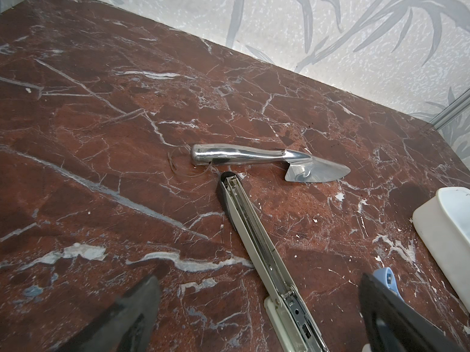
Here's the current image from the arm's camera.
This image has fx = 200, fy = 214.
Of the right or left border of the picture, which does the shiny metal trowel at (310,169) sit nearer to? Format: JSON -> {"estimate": "right"}
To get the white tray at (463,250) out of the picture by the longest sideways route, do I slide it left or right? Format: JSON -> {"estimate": "left"}
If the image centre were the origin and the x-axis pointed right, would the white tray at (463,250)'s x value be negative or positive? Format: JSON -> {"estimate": "positive"}
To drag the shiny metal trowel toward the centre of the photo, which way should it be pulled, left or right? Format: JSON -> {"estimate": "left"}
